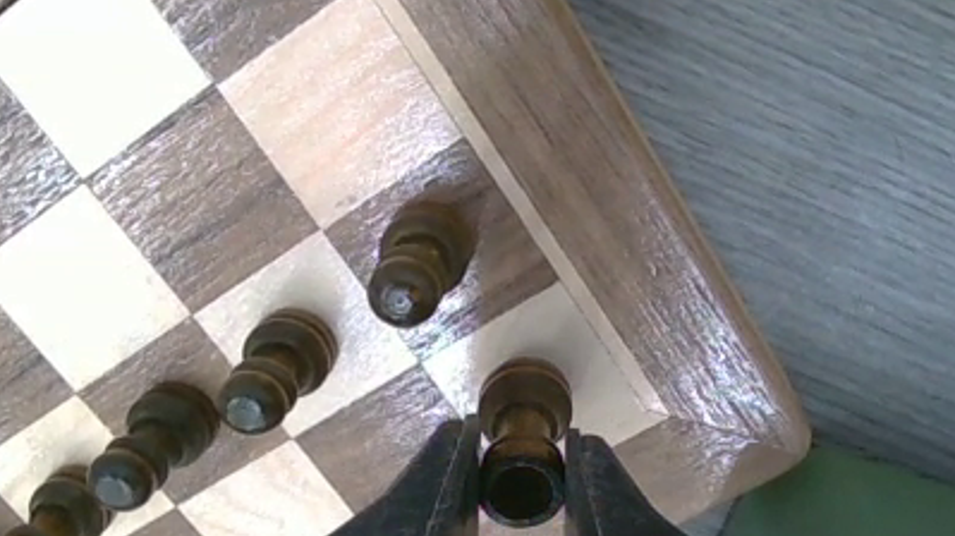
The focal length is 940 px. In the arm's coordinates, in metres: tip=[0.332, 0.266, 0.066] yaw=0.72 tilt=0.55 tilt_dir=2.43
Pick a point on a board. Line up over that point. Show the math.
Board: pixel (312, 37)
Where the gripper would land: (519, 454)
Offset right in the image ~ -0.036 m
Offset up in the image ~ 0.064 m
Image right, in the arm's axes = (cos(yaw), sin(yaw)) = (cos(0.72), sin(0.72)) = (0.752, 0.659)
Image up, in the arm's axes = (-sin(yaw), cos(yaw)) = (-0.659, 0.752)
Move = offset right * image right + offset up * image up = -0.036 * (0.752, 0.659) + 0.064 * (-0.659, 0.752) = (-0.069, 0.024) m
New position = tip + move = (0.332, 0.266) + (-0.069, 0.024) = (0.263, 0.290) m
Distance to move = sqrt((-0.069)**2 + 0.024**2) = 0.073 m
Lined up before the move (within 0.02 m)? 0.073 >= 0.02, so no
